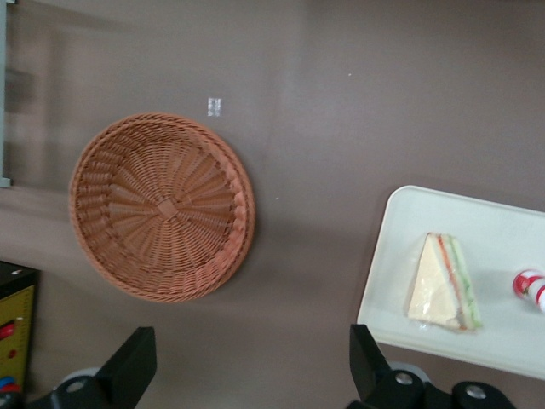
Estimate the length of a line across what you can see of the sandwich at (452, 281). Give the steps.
Real size ≈ 12.1 cm
Edge pixels: (442, 326), (460, 250)
Size in pixels = √((460 - 442)² + (326 - 250)²) = 78 px
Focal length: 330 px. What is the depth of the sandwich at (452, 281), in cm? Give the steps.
Distance = focal length · real size / size in pixels = 330 · 12.1 / 78 = 51.2 cm
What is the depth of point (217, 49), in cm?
51.9
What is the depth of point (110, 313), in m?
0.600
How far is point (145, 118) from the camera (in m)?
0.487
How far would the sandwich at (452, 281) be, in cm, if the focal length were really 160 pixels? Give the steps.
Distance = focal length · real size / size in pixels = 160 · 12.1 / 78 = 24.8 cm
